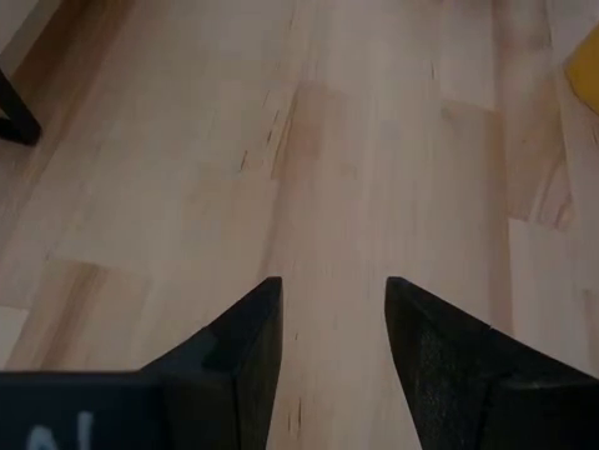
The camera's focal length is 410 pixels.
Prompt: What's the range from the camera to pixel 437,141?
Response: Maybe 25.1 centimeters.

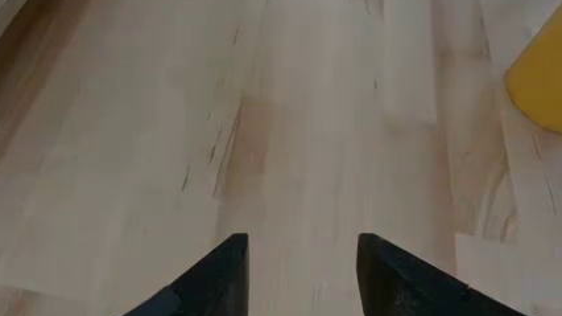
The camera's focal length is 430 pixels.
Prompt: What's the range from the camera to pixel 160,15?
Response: Maybe 28.5 centimeters.

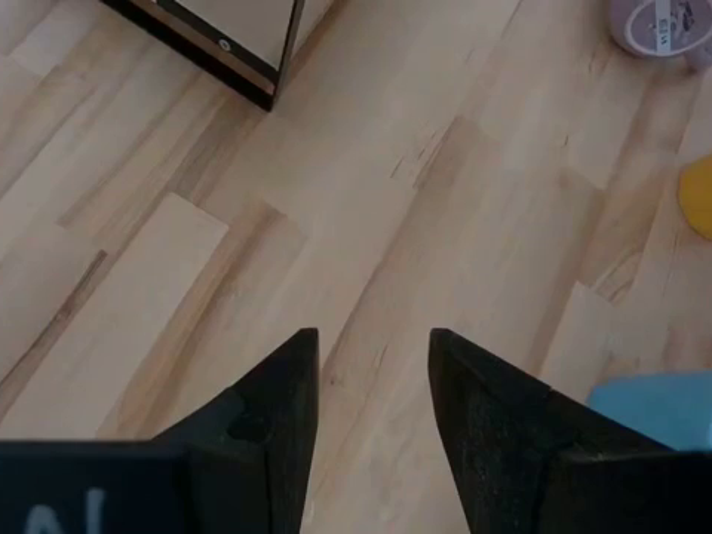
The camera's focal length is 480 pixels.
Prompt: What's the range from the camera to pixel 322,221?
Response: Maybe 31.1 centimeters.

